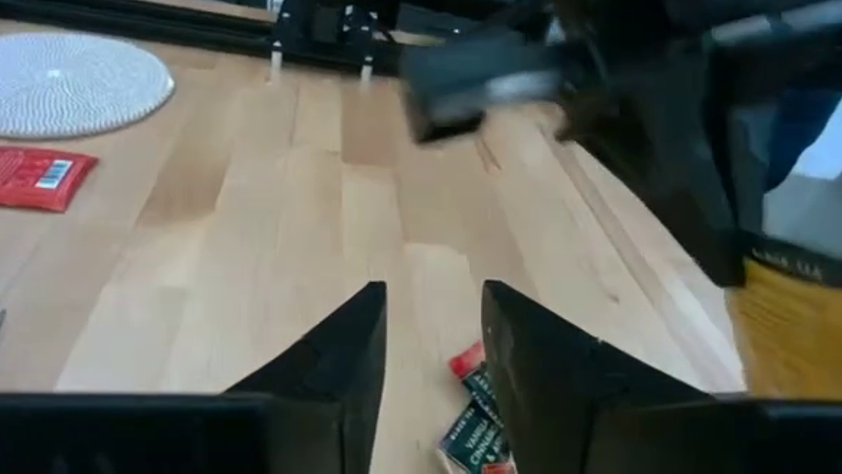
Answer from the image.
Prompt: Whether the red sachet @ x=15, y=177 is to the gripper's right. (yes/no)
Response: no

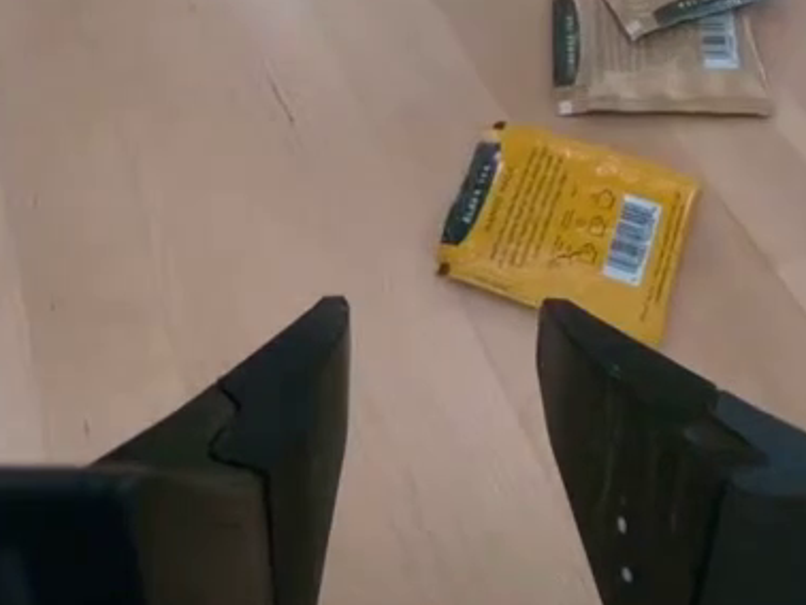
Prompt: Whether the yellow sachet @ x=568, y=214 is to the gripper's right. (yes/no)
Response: yes

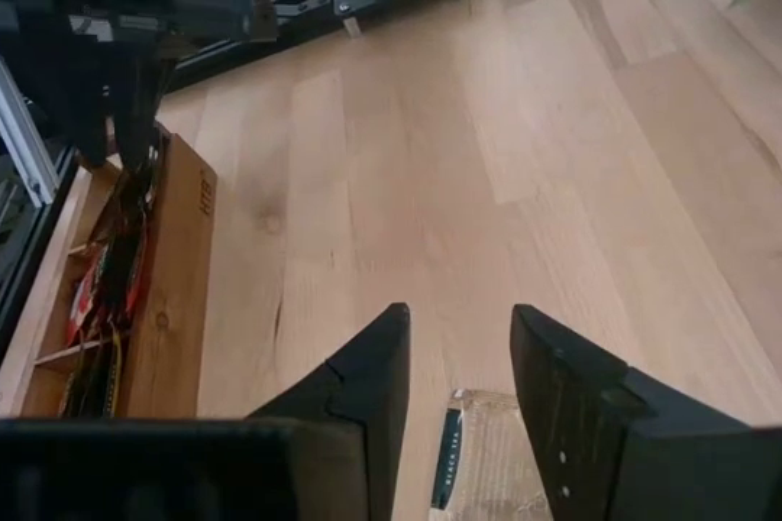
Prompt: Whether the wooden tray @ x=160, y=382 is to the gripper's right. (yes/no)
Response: no

